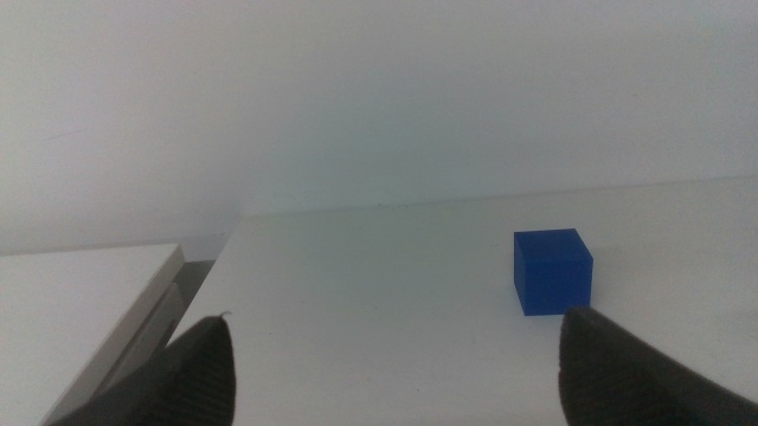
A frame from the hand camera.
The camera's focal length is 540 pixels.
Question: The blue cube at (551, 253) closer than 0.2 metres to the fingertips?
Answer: No.

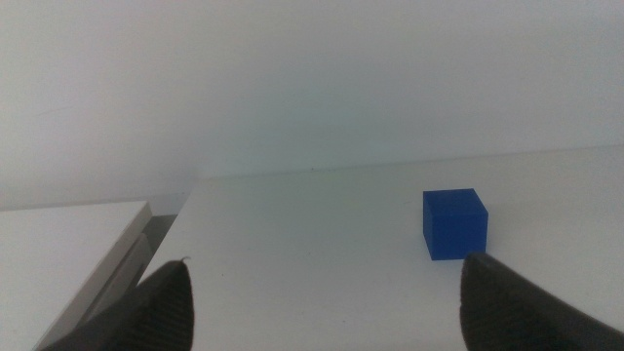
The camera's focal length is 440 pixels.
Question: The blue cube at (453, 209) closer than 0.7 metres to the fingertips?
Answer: Yes.

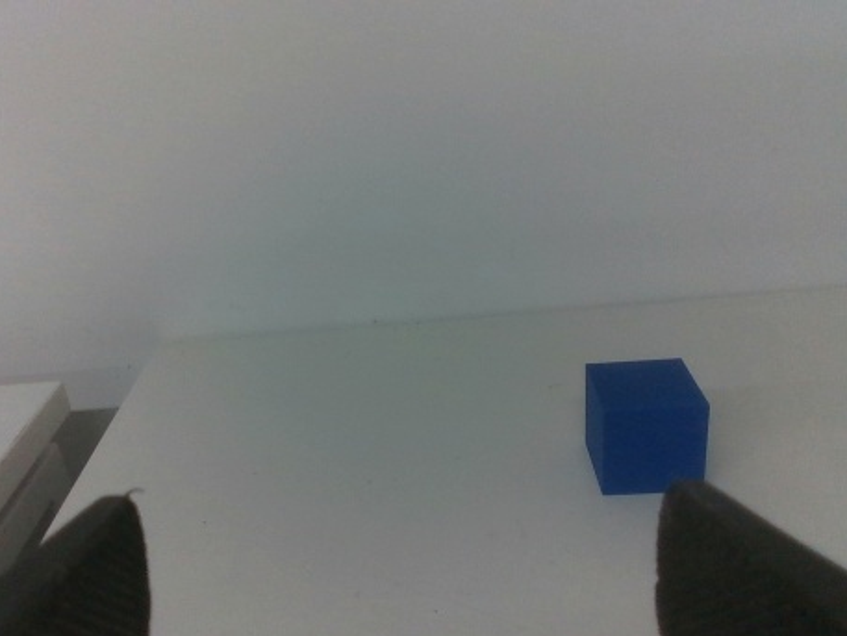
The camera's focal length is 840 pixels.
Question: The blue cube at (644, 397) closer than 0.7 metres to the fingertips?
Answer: Yes.

